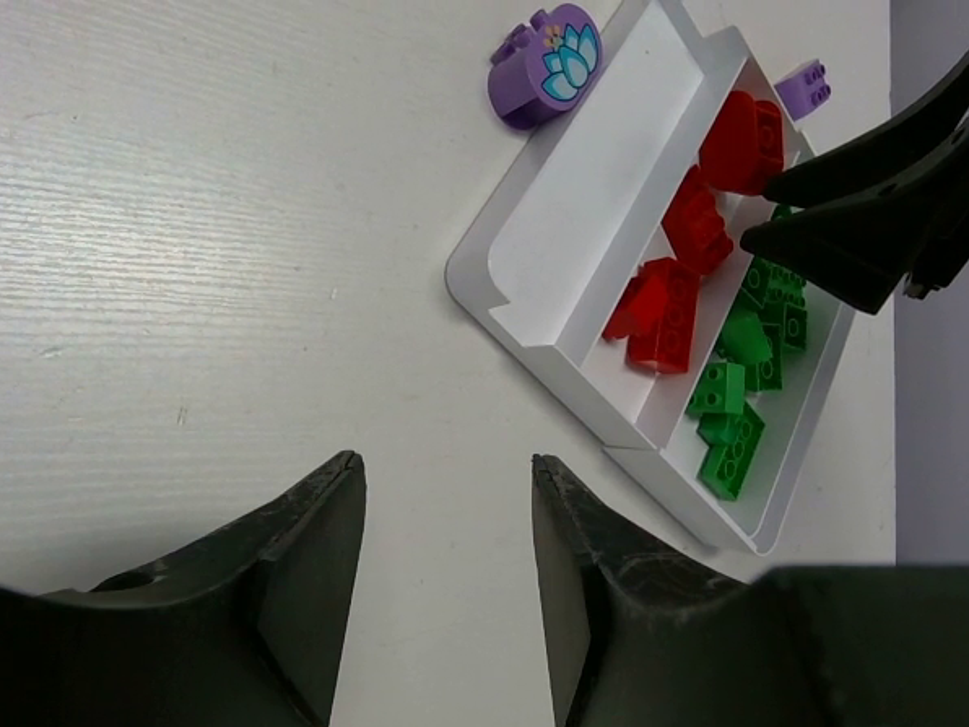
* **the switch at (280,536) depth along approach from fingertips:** not in this picture
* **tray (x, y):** (594,210)
